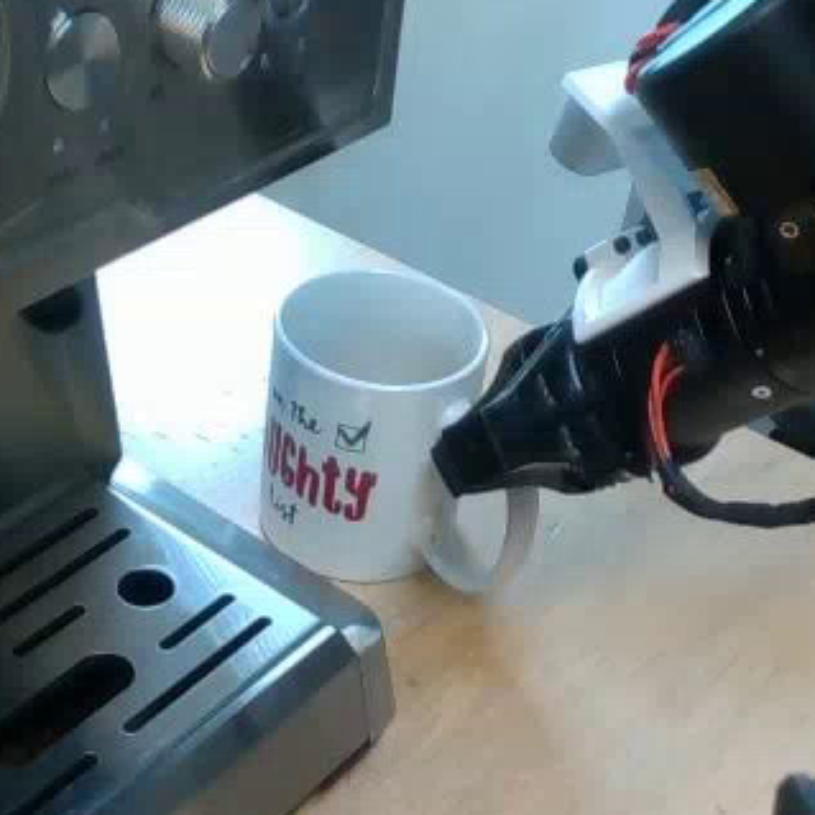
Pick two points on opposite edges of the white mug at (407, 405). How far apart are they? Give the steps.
Actual size ≈ 11.7 cm
Edge pixels: (392, 579), (418, 279)
Apparent size = √((418 - 392)² + (579 - 279)²) = 301 px
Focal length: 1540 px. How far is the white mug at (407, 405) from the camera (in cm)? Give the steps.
Depth = focal length × actual size / apparent size = 1540 × 11.7 / 301 = 59.9 cm
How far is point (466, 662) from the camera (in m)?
0.576
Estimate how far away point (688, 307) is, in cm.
44.4
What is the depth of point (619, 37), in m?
1.470
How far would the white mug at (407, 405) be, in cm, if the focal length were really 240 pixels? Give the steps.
Depth = focal length × actual size / apparent size = 240 × 11.7 / 301 = 9.3 cm
